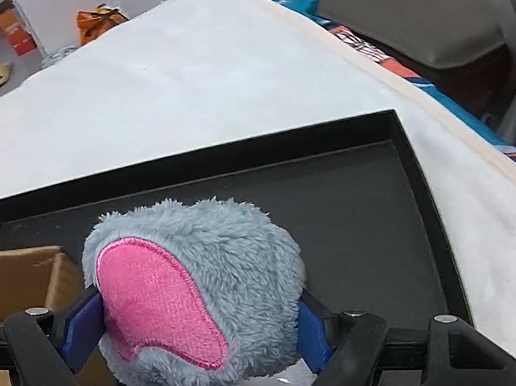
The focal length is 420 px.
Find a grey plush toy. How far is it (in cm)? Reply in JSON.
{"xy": [194, 291], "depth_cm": 11.3}
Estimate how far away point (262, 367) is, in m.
0.11
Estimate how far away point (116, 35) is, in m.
0.63
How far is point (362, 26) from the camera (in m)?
0.49
